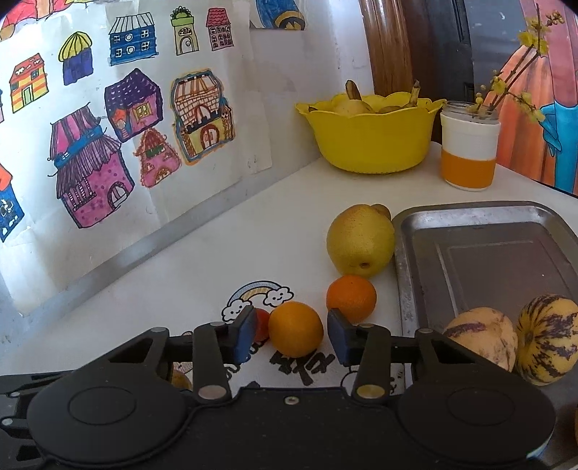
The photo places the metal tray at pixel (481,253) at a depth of 19 cm.
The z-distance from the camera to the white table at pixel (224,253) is 26 cm.
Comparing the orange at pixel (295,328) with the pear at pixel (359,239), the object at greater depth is the pear.
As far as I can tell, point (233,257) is 26 cm from the camera.
